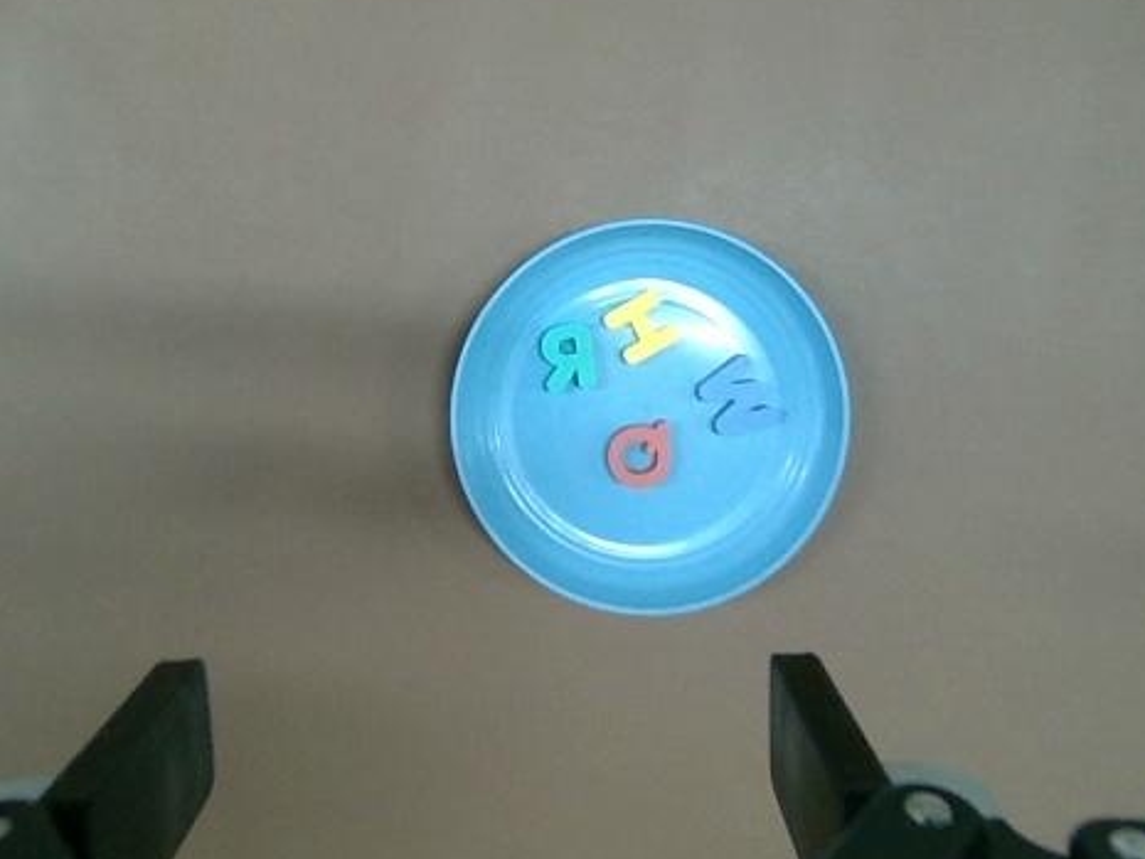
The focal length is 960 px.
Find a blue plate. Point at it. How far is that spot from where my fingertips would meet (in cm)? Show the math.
Where the fingertips would meet: pixel (491, 668), depth ≈ 16.4 cm
Blue plate: pixel (651, 397), depth ≈ 49.6 cm
Forward = object depth - fingertip depth = 49.6 - 16.4 = 33.2 cm
Right of the fingertips ≈ 6.1 cm
Down from the fingertips ≈ -2.0 cm
Total distance = sqrt(forward^2 + right^2 + down^2) = sqrt(33.2^2 + 6.1^2 + (-2.0)^2) = 33.8 cm
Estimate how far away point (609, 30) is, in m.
0.492
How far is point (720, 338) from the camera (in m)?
0.493
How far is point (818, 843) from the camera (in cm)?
11.9
